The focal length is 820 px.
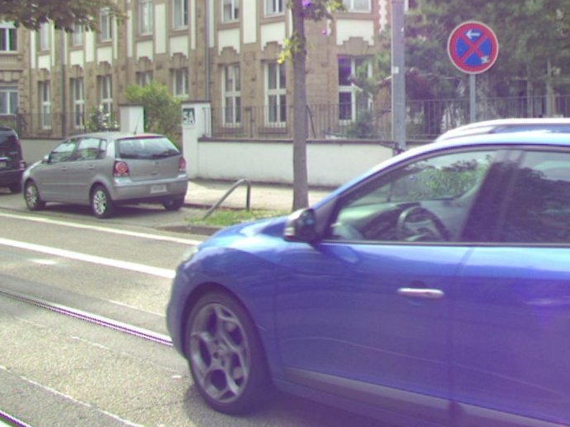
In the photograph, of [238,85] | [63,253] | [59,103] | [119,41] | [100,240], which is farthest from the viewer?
[59,103]

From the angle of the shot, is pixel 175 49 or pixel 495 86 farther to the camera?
pixel 175 49

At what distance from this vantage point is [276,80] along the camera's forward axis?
2764 cm

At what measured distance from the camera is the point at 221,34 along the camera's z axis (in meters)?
29.5

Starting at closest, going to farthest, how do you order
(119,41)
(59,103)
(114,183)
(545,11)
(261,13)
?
(114,183) → (545,11) → (261,13) → (119,41) → (59,103)

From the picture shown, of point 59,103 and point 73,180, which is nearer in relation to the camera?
point 73,180

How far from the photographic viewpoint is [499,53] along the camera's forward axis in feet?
30.1

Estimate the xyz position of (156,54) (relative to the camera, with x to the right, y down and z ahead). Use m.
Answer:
(-5.04, -6.11, 32.62)

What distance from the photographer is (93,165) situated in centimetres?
1460

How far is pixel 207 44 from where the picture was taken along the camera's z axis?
29.9 m

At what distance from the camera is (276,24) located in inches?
1073

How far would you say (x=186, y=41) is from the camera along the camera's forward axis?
3113 centimetres

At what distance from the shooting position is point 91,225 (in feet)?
46.3

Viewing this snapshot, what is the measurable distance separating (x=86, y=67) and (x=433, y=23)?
20495mm

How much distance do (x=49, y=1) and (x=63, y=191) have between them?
26.0 ft

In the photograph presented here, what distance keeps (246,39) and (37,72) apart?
51.8ft

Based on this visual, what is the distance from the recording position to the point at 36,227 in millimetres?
13769

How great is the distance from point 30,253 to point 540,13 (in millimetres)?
14346

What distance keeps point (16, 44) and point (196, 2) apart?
23.0m

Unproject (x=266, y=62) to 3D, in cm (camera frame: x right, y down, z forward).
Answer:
(-61, -504, 2798)

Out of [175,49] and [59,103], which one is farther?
[59,103]

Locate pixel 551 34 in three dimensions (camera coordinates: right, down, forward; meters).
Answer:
(6.65, -4.33, 19.65)

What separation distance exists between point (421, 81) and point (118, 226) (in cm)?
797
